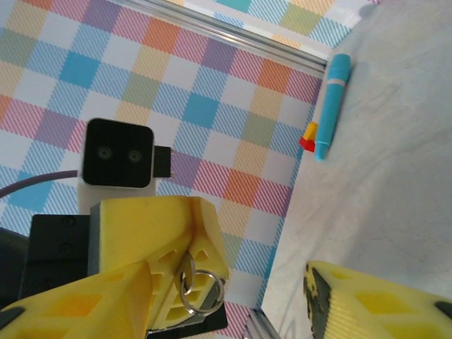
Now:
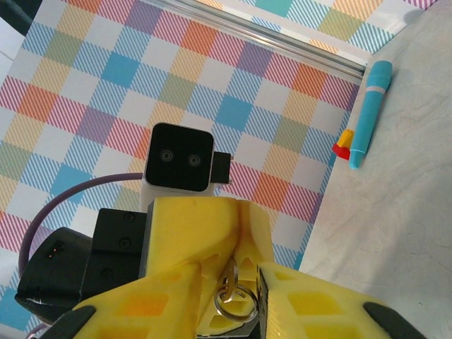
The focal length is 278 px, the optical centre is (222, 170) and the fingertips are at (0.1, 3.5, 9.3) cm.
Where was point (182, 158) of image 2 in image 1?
[121, 155]
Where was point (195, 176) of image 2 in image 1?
[137, 173]
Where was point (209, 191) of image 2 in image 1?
[151, 186]
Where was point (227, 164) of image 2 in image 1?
[168, 159]
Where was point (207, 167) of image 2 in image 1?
[148, 162]
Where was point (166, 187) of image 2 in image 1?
[106, 186]
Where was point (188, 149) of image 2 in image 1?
[128, 145]
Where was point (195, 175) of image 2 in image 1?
[136, 171]
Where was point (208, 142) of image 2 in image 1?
[148, 136]
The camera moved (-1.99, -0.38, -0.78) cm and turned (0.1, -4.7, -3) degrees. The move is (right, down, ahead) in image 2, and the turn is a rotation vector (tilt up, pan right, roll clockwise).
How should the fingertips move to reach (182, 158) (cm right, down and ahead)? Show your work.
Same point in image 1: (121, 155)
Lens distortion: small
With the camera's turn undone = (121, 155) rotated by (-0.1, 4.7, 3) degrees = (147, 151)
Parallax in x = 147 - 182 = -35 px
Pixels from centre = 147 - 222 = -75 px
Depth = (focal length * move right - pixels from centre * move ahead) / parallax = (278 * (-1.99) - (-75) * (-0.78)) / (-35) = (-553.22 - 58.5) / (-35) = -611.72 / (-35) = 17.5 cm
Right of the camera = (x - centre x) * depth / focal length = (182 - 222) * 17.5 / 278 = -2.5 cm
Down from the camera = (y - centre y) * depth / focal length = (158 - 170) * 17.5 / 278 = -0.8 cm
From the fingertips = (right, down, depth) - fingertips = (-2.5, -0.8, 17.5) - (0.1, 3.5, 9.3) = (-2.6, -4.3, 8.2) cm
Would the fingertips close on that exact spot? no
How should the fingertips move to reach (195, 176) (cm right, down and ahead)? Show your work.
Same point in image 1: (137, 173)
Lens distortion: small
With the camera's turn undone = (137, 173) rotated by (-0.1, 4.7, 3) degrees = (161, 170)
Parallax in x = 161 - 195 = -34 px
Pixels from centre = 161 - 222 = -61 px
Depth = (focal length * move right - pixels from centre * move ahead) / parallax = (278 * (-1.99) - (-61) * (-0.78)) / (-34) = (-553.22 - 47.58) / (-34) = -600.8 / (-34) = 17.7 cm
Right of the camera = (x - centre x) * depth / focal length = (195 - 222) * 17.7 / 278 = -1.7 cm
Down from the camera = (y - centre y) * depth / focal length = (176 - 170) * 17.7 / 278 = 0.4 cm
From the fingertips = (right, down, depth) - fingertips = (-1.7, 0.4, 17.7) - (0.1, 3.5, 9.3) = (-1.8, -3.1, 8.4) cm
Would the fingertips close on that exact spot? no
